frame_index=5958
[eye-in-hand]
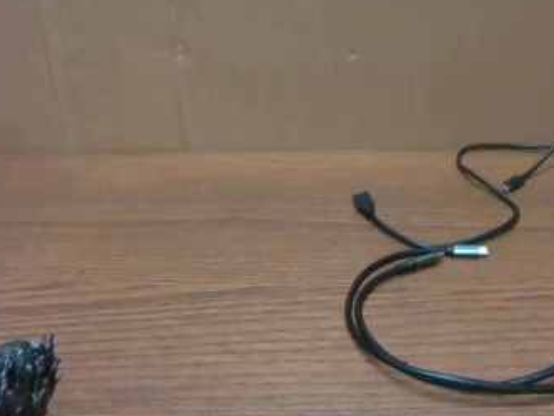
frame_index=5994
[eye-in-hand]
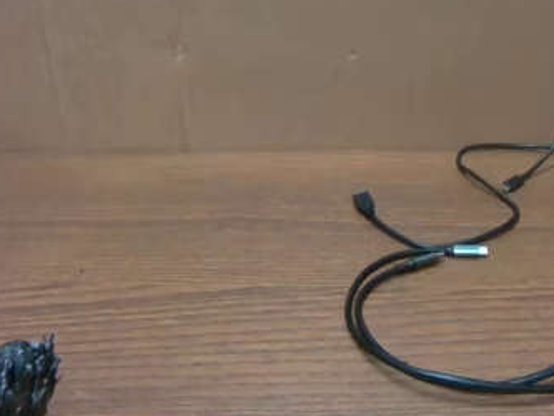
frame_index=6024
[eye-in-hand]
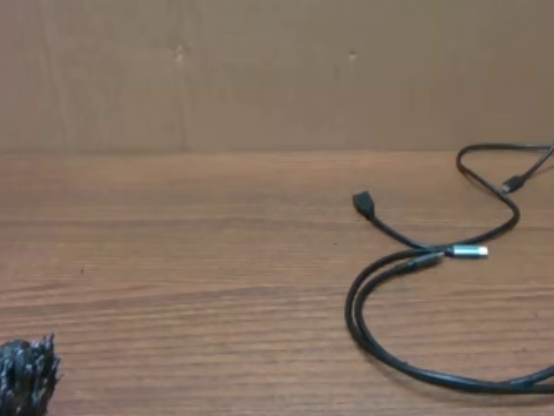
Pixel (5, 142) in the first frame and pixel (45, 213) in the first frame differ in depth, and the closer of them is pixel (45, 213) in the first frame.
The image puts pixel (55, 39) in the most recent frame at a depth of 60.4 centimetres.
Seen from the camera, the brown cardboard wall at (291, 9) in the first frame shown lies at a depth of 55.7 centimetres.
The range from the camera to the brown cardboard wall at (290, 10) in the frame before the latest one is 55.8 centimetres.
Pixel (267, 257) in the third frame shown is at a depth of 44.6 centimetres.
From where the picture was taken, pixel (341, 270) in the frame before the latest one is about 42.3 centimetres away.
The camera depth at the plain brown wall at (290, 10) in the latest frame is 55.8 centimetres.
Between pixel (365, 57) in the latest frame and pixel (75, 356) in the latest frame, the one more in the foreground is pixel (75, 356) in the latest frame.
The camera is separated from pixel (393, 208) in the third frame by 50.1 centimetres.
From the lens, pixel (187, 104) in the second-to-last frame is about 62.2 centimetres away.
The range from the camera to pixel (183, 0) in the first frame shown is 56.6 centimetres.
